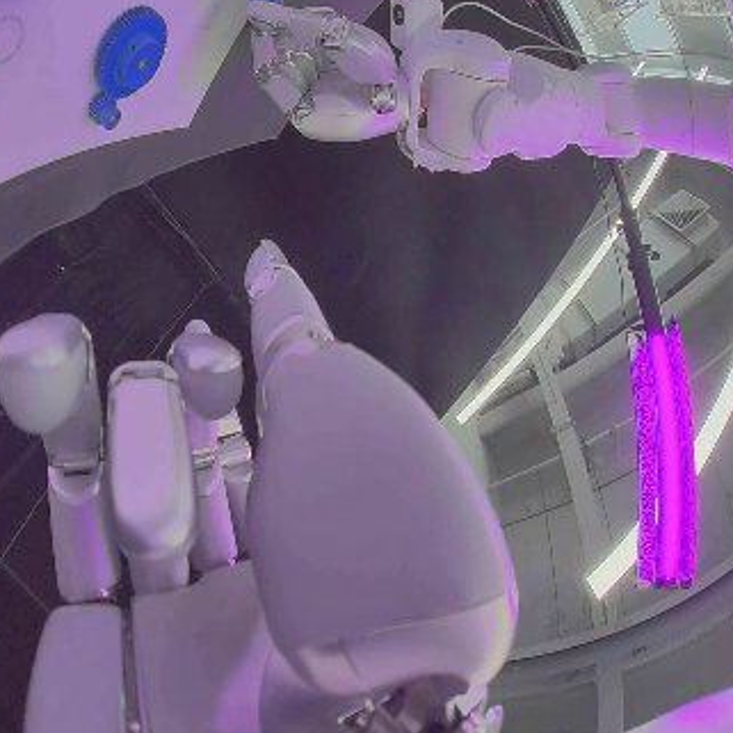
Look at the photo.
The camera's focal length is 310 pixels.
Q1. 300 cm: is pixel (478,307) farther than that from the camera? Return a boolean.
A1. false

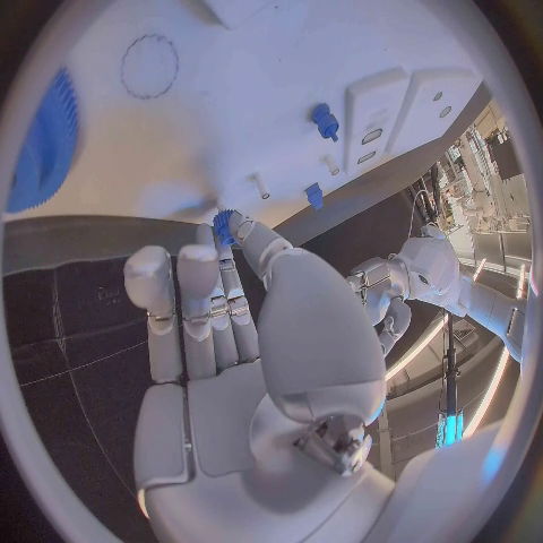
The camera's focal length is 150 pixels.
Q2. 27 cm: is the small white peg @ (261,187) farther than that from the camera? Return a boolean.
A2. false

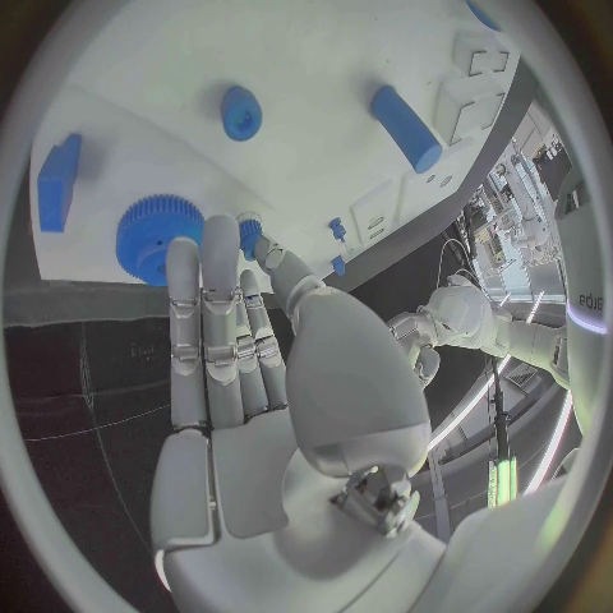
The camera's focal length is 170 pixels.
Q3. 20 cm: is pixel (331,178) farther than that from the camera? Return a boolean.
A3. false

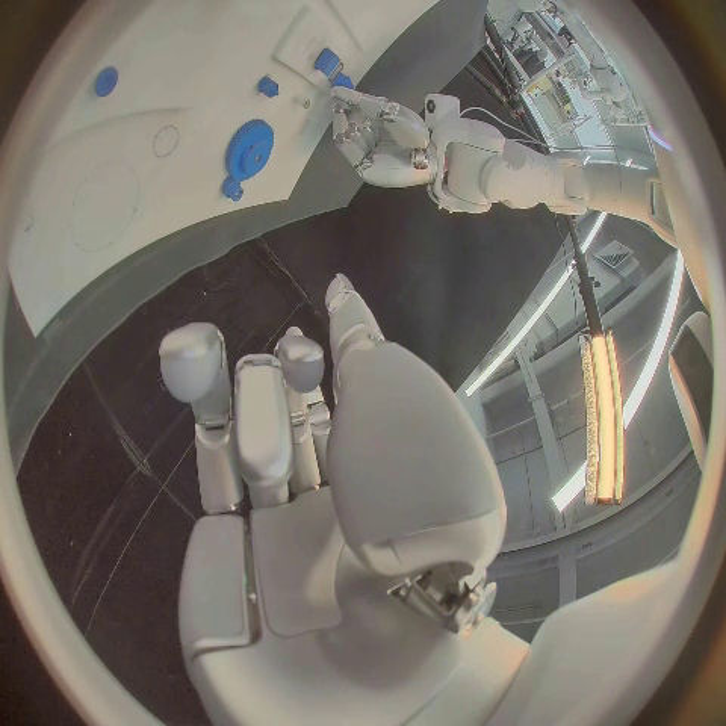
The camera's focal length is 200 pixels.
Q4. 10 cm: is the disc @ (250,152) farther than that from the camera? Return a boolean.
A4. true

